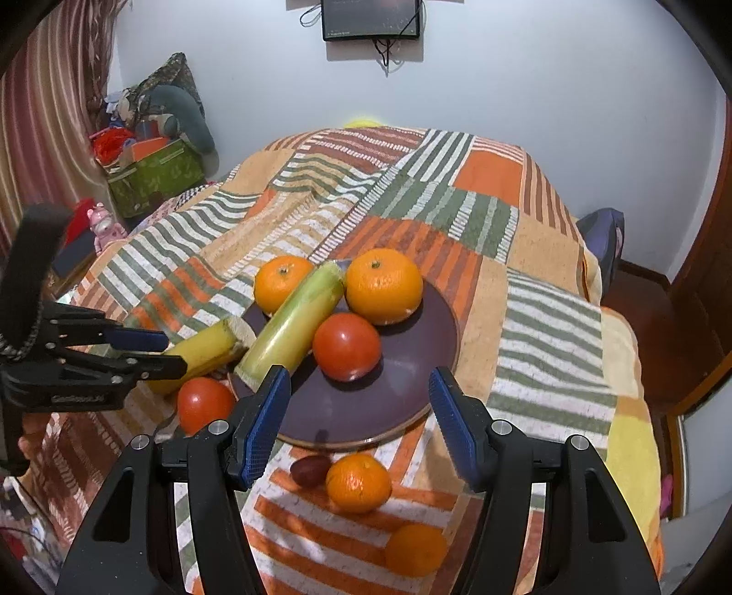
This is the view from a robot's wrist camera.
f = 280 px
Query: For this image, determine the depth of point x=170, y=176. In millimetres, please. Reply in plain English.
Result: Looking through the camera, point x=170, y=176 is about 1121mm away.
Query: In this image, is point x=130, y=422 over 70mm away from the camera?
Result: Yep.
Query: Distance from camera to point x=246, y=297: does it exceed 190mm?
Result: Yep.
